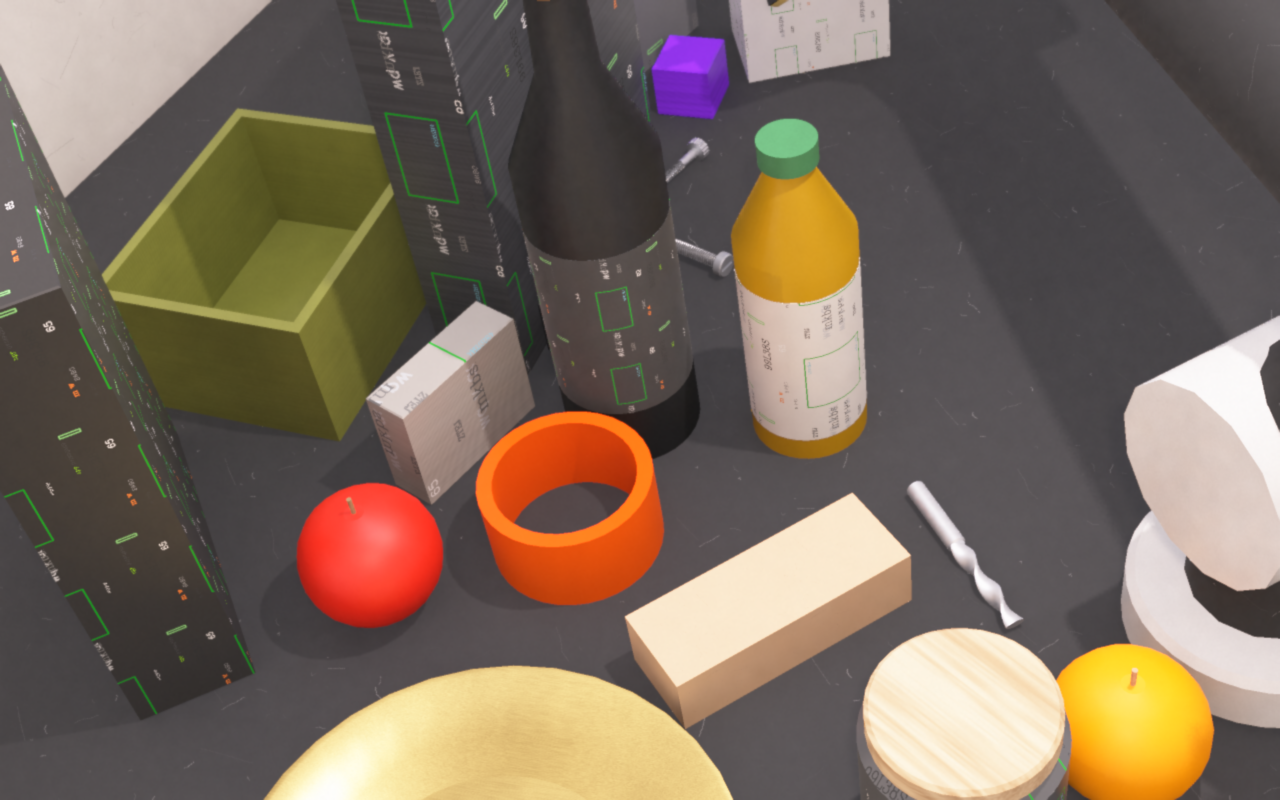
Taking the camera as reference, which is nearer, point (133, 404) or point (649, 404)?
point (133, 404)

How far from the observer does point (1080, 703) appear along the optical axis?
2.396ft

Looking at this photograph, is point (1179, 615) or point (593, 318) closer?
point (1179, 615)

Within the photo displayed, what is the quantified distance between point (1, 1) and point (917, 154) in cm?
60.2

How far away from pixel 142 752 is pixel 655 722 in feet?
0.859

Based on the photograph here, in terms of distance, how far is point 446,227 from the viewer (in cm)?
93.2

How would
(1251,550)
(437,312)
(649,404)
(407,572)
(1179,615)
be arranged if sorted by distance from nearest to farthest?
1. (1251,550)
2. (1179,615)
3. (407,572)
4. (649,404)
5. (437,312)

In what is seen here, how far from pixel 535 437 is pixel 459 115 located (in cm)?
17.3

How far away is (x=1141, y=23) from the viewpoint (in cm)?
74.5

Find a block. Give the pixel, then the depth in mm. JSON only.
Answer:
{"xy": [690, 76], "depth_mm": 1126}

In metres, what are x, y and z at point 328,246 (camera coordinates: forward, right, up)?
(1.102, -0.202, 0.099)

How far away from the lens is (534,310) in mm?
990

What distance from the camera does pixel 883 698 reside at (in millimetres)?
693

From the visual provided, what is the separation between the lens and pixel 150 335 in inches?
38.26

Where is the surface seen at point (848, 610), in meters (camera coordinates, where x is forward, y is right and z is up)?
(0.829, 0.102, -0.103)

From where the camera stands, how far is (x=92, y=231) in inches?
45.31

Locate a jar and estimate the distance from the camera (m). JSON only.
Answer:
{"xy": [963, 722], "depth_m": 0.681}

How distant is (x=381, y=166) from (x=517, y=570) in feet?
1.023

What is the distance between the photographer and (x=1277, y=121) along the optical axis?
64.7cm
